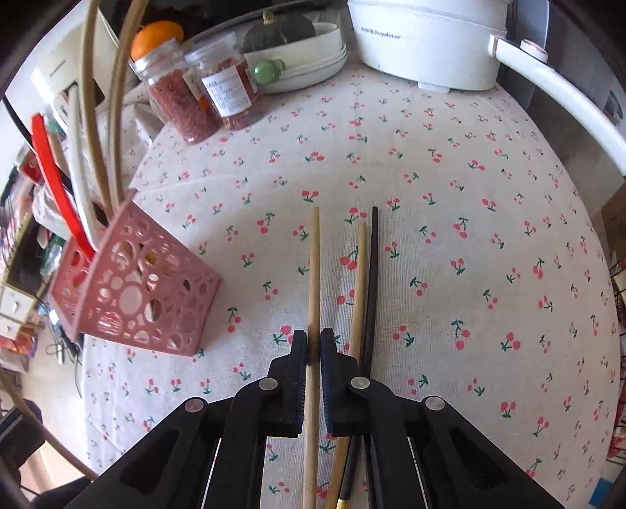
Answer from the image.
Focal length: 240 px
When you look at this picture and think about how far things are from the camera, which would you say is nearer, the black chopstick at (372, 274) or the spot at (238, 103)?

The nearer one is the black chopstick at (372, 274).

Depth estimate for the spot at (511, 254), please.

Its depth is about 5.2 inches.

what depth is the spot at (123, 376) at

Roughly 6.1 inches from the viewpoint.

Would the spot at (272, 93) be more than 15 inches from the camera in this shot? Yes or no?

no

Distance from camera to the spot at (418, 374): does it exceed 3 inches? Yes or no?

yes

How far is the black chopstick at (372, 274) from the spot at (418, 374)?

~2.6 inches

